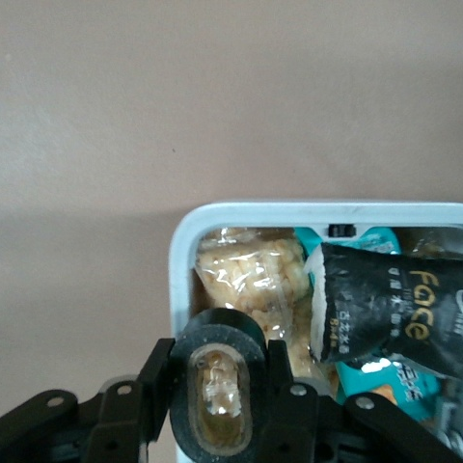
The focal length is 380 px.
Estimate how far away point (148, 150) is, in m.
0.265
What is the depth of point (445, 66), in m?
0.258
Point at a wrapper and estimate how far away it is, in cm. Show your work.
Pixel: (405, 309)
Edge pixels: (388, 358), (398, 254)
Size in pixels = sqrt((398 - 388)**2 + (358 - 254)**2) = 104 px
True size ~ 4.7 cm
Depth = focal length * true size / size in pixels = 380 * 4.7 / 104 = 17.2 cm
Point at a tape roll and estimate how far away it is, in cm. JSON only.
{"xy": [218, 333], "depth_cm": 14.2}
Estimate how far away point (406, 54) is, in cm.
25.7
